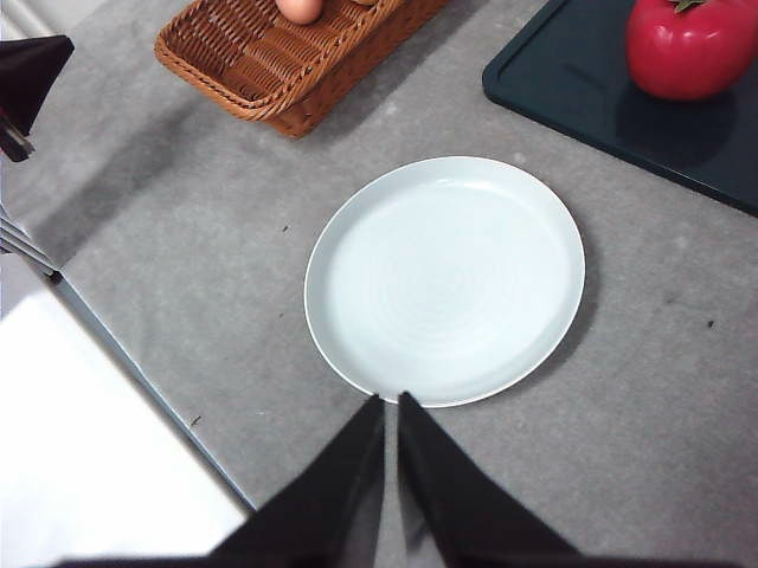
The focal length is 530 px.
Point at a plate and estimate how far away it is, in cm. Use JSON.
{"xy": [447, 281], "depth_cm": 36.0}
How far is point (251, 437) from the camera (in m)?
0.351
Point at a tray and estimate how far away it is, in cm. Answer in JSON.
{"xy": [569, 83], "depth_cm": 40.8}
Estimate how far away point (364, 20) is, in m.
0.418
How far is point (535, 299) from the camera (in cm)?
33.6
